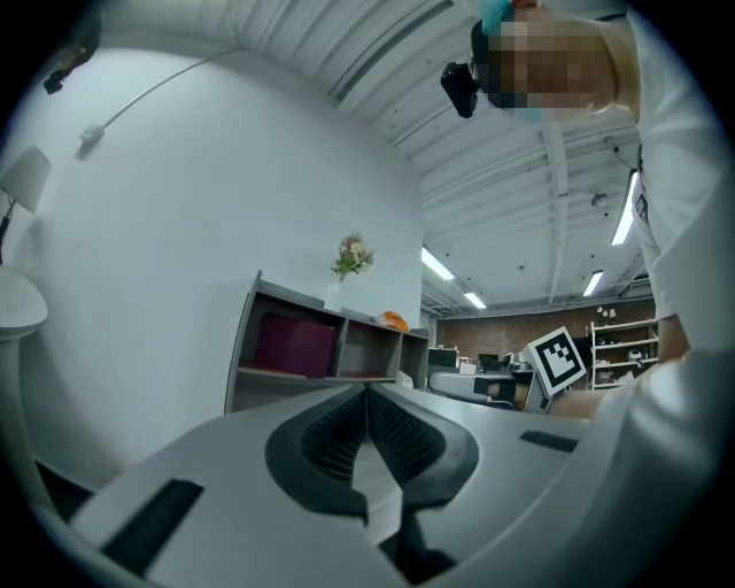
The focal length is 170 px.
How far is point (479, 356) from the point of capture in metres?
4.077

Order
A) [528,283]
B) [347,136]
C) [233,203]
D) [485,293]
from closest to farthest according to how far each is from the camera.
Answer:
[233,203] → [347,136] → [528,283] → [485,293]

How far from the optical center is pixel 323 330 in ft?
1.672

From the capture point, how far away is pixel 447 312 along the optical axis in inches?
179.08

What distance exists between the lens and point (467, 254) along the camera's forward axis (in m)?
2.689

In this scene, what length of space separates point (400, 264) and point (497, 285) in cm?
353.4

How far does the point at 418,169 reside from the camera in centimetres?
156.9

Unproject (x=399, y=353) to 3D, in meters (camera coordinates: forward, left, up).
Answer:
(0.757, -0.144, -0.267)

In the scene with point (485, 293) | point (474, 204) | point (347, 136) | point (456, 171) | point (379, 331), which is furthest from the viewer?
point (485, 293)

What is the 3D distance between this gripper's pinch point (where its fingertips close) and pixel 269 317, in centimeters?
49.4

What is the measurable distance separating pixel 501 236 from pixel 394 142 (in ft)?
6.429

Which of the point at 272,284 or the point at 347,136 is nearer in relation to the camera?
the point at 272,284

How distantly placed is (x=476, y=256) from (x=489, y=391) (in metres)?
3.163

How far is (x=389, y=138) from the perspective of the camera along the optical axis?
1.292 meters

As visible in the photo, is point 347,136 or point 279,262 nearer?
point 279,262

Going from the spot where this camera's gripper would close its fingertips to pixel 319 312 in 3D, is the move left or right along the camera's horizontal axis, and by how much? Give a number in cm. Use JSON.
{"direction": "left", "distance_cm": 16.9}

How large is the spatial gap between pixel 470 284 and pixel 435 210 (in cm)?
227.0

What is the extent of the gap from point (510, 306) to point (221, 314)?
18.472ft

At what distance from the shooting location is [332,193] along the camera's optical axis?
804 mm

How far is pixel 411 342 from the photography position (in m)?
0.983

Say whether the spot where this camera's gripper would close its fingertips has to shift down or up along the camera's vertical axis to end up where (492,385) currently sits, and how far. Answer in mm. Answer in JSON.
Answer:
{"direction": "down", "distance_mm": 55}

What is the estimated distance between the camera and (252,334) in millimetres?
496

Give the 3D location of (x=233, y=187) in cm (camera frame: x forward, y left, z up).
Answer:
(50.2, 51.1, 40.9)

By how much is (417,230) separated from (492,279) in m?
2.930

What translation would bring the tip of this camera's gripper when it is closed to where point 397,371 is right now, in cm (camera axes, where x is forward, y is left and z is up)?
(62.6, -12.9, -29.4)

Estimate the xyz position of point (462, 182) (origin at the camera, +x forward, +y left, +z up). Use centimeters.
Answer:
(157.6, -104.6, 124.5)

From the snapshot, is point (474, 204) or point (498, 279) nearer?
point (474, 204)
